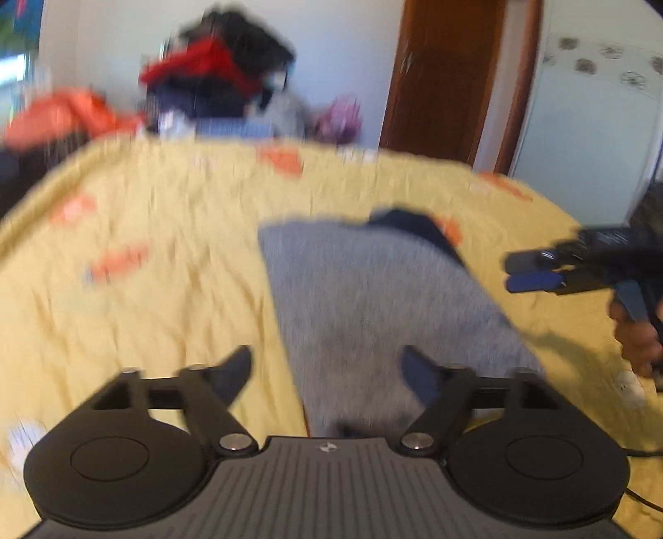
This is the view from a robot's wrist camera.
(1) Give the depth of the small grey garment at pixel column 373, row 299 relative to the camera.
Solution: 0.245 m.
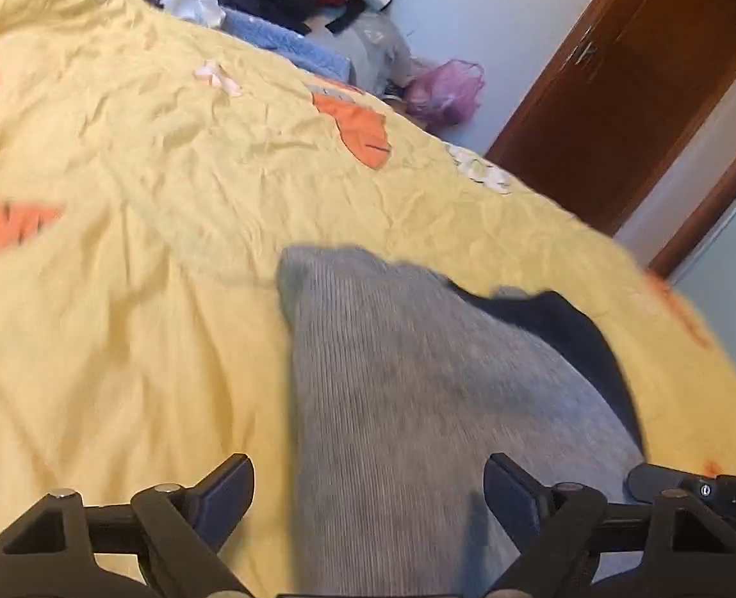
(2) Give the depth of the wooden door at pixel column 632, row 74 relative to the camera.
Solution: 1.946 m.
